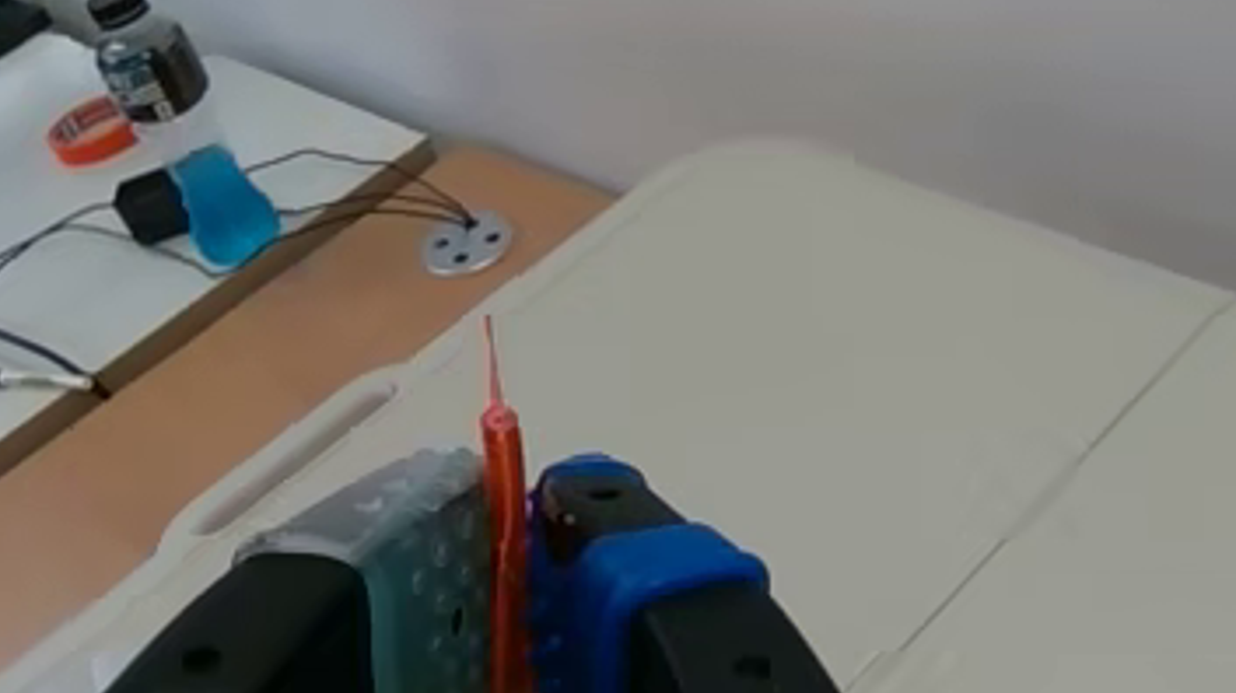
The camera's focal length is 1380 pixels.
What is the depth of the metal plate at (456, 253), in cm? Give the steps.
Physical size ≈ 7.3 cm
Edge pixels: (424, 261), (513, 229)
Apparent size = √((513 − 424)² + (261 − 229)²) = 95 px
Distance from the camera = focal length × physical size ÷ apparent size = 1380 × 7.3 ÷ 95 = 106.0 cm
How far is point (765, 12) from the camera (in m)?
0.816
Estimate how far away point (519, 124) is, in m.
1.104
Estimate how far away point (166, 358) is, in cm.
107.1
